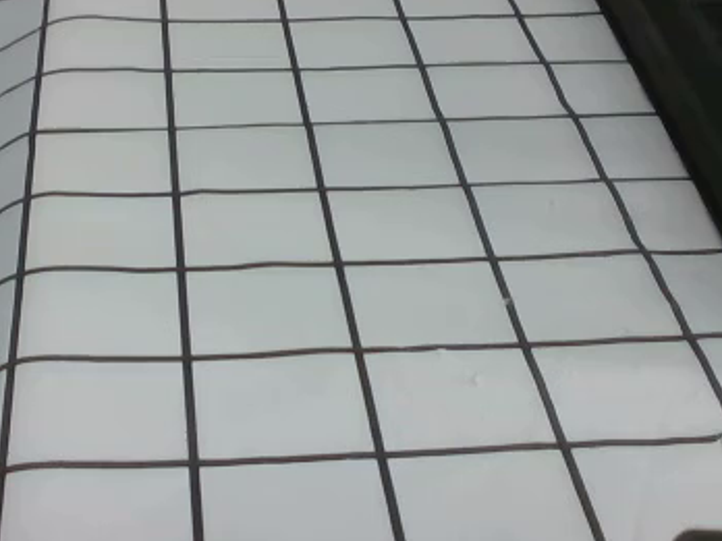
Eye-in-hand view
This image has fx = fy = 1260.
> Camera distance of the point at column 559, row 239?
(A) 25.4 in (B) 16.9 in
(B)
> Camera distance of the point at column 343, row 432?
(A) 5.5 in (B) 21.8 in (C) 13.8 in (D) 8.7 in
(C)
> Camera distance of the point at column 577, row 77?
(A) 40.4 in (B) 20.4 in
(B)
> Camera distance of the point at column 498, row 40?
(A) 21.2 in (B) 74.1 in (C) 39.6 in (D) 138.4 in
(A)
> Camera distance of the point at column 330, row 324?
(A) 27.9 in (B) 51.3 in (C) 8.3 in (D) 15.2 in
(D)
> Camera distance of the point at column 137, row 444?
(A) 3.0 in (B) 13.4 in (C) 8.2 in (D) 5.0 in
(B)
